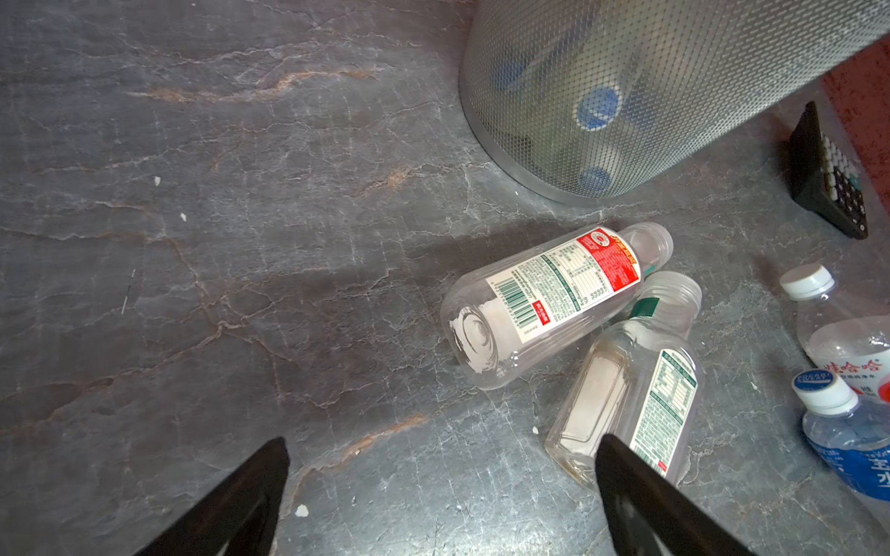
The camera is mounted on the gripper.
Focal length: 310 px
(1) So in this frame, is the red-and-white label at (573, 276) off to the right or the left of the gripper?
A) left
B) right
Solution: B)
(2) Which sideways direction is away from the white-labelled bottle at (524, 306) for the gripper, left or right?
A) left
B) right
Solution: A)
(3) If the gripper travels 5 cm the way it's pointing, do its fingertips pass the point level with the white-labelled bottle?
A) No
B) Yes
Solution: A)
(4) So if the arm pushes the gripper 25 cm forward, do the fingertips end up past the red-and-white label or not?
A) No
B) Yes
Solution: B)
